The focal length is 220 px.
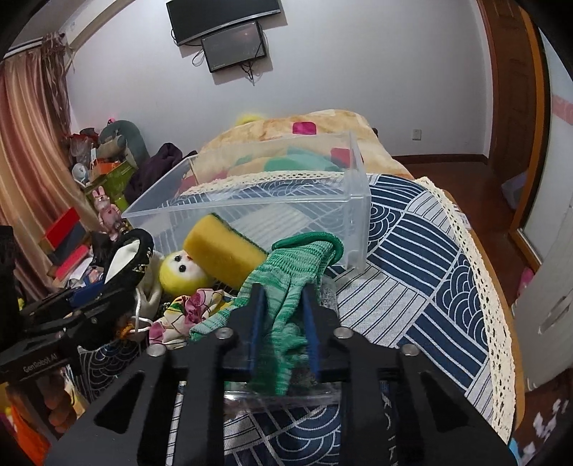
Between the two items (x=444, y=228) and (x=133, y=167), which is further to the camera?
(x=133, y=167)

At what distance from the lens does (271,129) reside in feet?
2.392

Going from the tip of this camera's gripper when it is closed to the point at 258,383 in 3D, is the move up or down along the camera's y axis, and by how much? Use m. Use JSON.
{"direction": "down", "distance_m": 0.030}

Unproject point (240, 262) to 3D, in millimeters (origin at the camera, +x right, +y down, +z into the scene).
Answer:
(-28, 17, 157)

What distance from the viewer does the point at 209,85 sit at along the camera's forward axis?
122.4cm

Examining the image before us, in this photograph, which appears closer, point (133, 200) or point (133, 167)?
point (133, 200)

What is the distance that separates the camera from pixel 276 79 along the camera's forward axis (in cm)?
120.5

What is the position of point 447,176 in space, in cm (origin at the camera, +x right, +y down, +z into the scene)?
(130.2, -47.7, 131.0)

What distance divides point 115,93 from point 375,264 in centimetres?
213.1

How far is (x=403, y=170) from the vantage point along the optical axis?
1.466 ft

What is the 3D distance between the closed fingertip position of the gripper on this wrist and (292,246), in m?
0.035

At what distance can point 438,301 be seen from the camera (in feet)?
0.430

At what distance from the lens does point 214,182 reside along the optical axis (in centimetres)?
37.5

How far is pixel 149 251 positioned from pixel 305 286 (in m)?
0.127

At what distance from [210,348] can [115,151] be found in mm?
1937

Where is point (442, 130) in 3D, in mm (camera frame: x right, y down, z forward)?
(1341, -885, 1293)

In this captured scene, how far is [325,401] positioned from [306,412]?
0.051 ft

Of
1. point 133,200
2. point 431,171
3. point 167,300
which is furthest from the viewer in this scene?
point 431,171

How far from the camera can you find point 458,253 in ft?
0.499

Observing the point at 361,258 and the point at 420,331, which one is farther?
the point at 361,258

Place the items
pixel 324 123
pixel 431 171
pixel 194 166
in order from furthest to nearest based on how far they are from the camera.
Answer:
pixel 431 171
pixel 324 123
pixel 194 166

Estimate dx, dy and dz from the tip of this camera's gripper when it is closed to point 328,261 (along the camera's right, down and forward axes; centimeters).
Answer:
(3.1, -2.2, 1.1)

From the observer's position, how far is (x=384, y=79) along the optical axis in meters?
1.124

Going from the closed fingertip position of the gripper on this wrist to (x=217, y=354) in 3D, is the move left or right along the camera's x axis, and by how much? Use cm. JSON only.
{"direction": "left", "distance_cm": 2.2}

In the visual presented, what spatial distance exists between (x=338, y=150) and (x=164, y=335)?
277 millimetres

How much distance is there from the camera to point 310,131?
2.294 feet

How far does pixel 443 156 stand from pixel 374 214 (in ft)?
6.245
